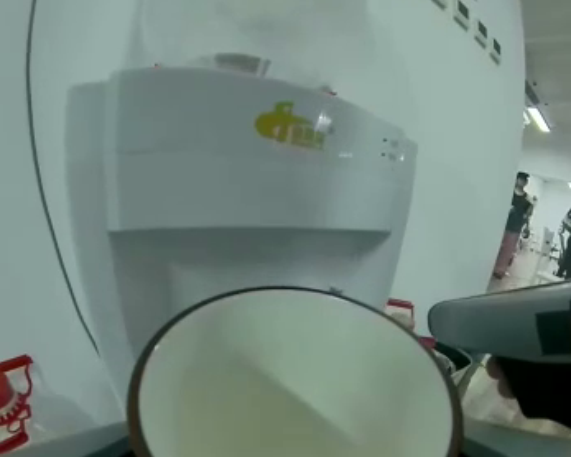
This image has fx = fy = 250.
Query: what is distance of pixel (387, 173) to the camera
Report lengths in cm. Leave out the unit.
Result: 22.6
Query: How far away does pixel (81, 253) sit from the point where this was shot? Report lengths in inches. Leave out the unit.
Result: 5.3
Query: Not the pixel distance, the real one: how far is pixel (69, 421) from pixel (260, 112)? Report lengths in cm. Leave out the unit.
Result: 59.0
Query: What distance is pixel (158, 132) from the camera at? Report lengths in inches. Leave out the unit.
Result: 5.6
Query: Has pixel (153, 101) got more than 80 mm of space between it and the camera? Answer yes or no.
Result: yes
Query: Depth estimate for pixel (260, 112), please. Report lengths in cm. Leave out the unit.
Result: 16.7
